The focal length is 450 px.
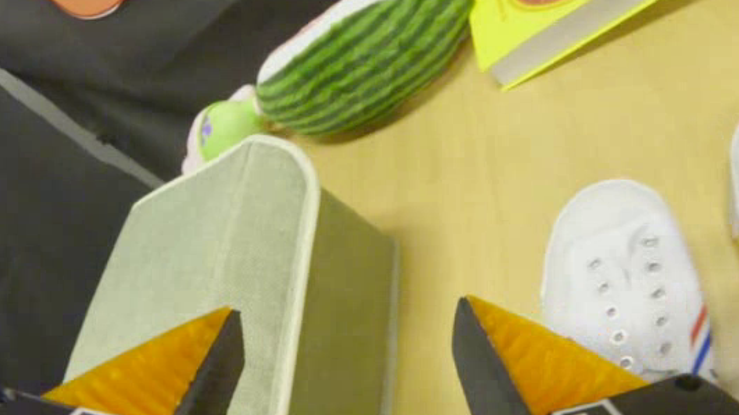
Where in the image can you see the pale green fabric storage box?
(261, 291)

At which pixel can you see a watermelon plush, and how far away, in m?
[366, 48], 0.419 m

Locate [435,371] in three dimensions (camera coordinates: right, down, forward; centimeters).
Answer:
(4.7, 13.6, 29.9)

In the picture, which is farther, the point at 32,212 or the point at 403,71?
the point at 32,212

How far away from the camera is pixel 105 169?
97.9cm

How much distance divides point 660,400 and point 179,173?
3.799ft

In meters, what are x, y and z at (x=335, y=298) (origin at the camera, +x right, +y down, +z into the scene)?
(-0.021, 0.067, 0.280)

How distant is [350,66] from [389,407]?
0.359 meters

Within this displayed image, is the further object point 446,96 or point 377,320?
point 446,96

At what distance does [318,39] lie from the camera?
43.0 cm

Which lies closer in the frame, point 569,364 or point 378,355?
point 569,364

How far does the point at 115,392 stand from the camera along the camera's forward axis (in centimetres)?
8.9

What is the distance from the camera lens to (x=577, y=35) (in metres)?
0.341

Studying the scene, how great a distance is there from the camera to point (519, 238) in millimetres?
319

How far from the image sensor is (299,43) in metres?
0.456

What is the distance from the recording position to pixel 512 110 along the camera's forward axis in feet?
1.276

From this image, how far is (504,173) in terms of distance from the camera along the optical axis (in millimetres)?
359

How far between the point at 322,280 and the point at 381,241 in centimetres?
9.2

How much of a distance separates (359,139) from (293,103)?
0.091 meters
